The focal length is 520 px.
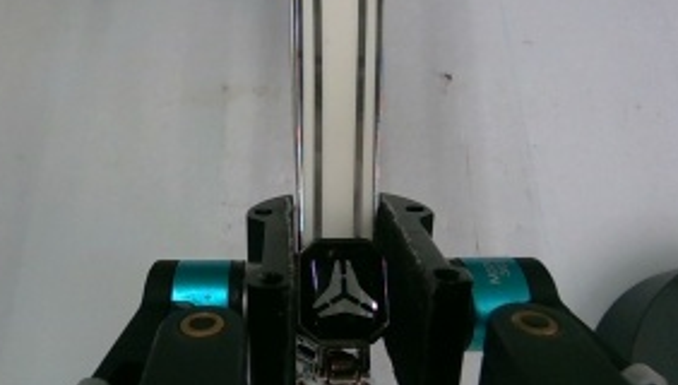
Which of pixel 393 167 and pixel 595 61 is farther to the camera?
pixel 595 61

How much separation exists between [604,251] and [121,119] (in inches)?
9.77

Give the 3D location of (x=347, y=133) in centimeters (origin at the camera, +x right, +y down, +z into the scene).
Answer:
(0.1, -1.0, 8.7)

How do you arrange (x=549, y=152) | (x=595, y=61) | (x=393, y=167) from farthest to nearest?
(x=595, y=61)
(x=549, y=152)
(x=393, y=167)

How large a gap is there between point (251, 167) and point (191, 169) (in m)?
0.029

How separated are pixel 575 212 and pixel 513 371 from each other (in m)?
0.239

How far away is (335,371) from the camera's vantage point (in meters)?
0.089

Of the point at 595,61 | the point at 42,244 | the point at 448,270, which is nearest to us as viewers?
the point at 448,270

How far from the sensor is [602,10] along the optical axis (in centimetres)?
33.6

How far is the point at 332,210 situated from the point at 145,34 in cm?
21.9

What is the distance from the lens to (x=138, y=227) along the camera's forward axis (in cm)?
23.0

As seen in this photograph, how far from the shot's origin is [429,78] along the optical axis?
29.2 centimetres

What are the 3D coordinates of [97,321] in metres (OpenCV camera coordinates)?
(-0.103, 0.055, 0.211)

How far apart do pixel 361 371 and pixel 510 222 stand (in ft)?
0.648

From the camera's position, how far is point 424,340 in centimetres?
7.8

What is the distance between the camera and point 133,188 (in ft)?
0.773

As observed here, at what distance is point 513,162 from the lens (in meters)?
0.283

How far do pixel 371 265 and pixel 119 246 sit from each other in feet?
0.555

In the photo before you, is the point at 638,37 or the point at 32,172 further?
the point at 638,37

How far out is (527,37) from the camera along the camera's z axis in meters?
0.317

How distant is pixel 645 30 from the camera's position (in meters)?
0.337

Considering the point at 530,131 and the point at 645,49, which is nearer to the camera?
the point at 530,131

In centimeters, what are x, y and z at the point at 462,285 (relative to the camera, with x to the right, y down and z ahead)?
(1.7, 1.3, 7.6)
